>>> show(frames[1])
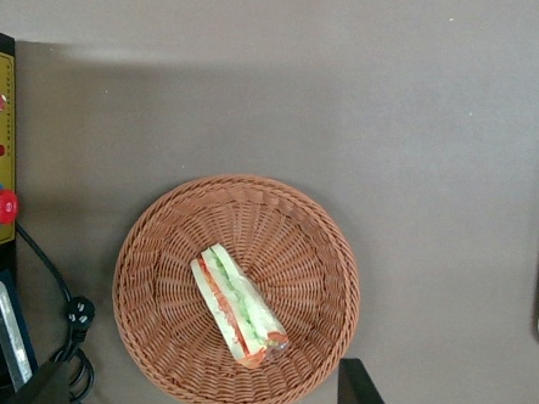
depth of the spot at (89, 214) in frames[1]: 61.7 cm
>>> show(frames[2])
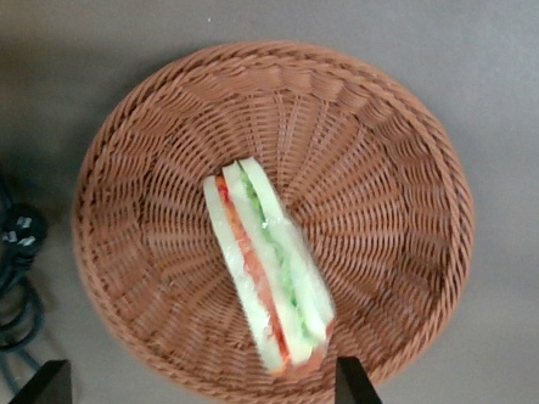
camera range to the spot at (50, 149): 38.5 cm
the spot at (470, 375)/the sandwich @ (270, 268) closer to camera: the sandwich @ (270, 268)
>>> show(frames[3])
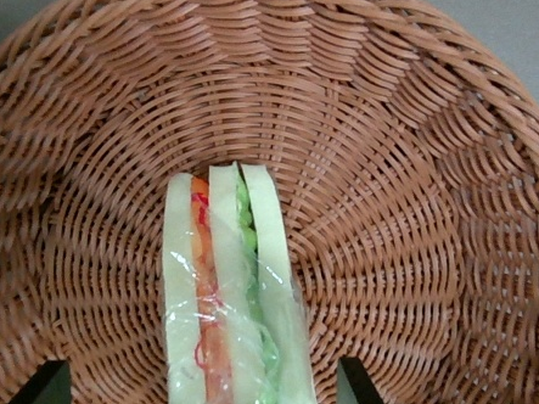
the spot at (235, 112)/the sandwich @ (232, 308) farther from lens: the spot at (235, 112)
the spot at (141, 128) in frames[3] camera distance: 22.5 cm
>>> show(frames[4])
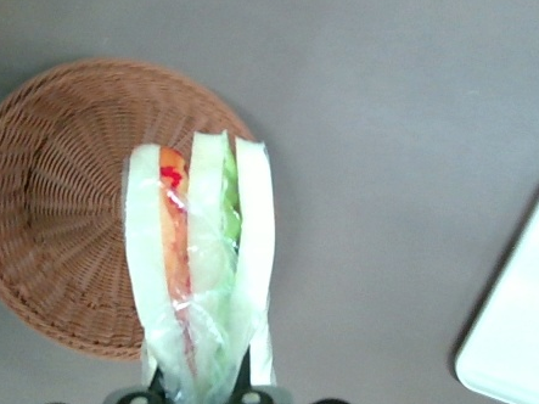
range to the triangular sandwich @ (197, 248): 13.7 cm
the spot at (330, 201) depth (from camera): 49.6 cm
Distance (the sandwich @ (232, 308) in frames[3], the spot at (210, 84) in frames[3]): 10.4 cm
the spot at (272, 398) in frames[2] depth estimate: 38.3 cm
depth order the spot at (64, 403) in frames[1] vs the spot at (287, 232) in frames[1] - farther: the spot at (287, 232) in frames[1]
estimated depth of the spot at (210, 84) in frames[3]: 22.2 cm
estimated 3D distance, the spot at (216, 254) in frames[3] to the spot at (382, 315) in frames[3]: 10.0 cm
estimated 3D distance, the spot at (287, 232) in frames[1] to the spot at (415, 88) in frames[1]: 24.7 cm
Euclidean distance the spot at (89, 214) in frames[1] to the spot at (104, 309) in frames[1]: 12.6 cm
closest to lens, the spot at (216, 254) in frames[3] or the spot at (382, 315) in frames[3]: the spot at (216, 254) in frames[3]
